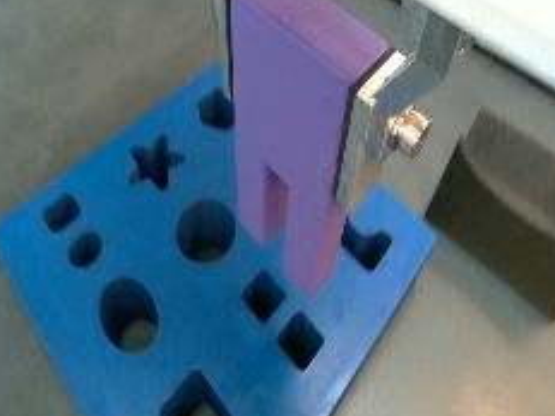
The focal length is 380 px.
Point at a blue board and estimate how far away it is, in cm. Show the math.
Location: (140, 236)
Opposite edges: (44, 192), (335, 405)
Span in pixels = sqrt((335 - 44)**2 + (405 - 192)**2) = 361 px
Actual span ~ 23.3 cm
Depth = focal length * actual span / span in pixels = 380 * 23.3 / 361 = 24.5 cm
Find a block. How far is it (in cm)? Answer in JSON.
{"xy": [301, 58], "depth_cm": 12.1}
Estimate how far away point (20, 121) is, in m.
0.311
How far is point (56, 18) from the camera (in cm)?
32.7
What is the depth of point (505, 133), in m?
0.362
